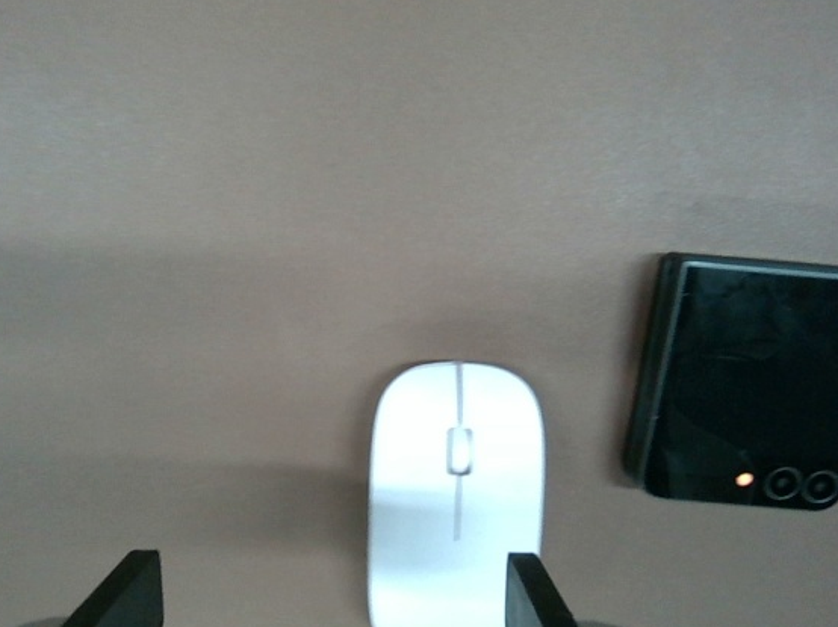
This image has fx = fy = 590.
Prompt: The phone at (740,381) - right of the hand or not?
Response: yep

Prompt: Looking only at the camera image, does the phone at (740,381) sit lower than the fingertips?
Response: nope

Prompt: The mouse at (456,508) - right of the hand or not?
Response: yep

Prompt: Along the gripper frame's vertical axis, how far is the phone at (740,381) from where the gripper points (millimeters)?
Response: 54mm up

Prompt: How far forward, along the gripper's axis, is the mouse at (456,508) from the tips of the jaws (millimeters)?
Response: 30mm

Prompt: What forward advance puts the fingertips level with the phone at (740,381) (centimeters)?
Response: 3.3cm

